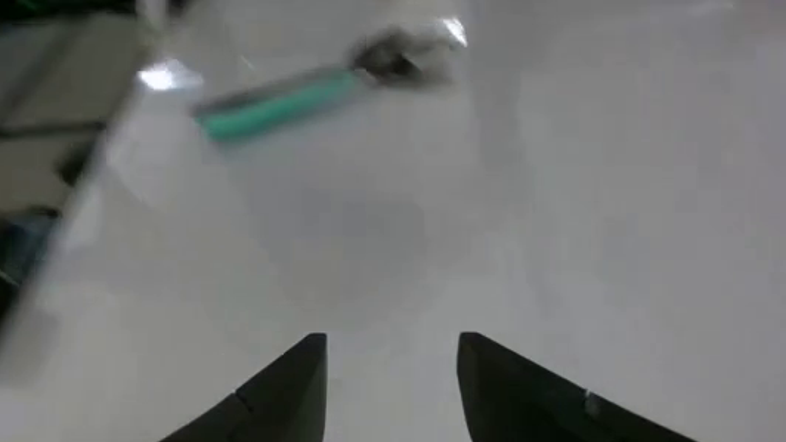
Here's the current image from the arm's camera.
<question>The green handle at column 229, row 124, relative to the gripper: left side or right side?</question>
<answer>left</answer>
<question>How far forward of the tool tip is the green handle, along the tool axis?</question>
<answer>approx. 0.253 meters</answer>
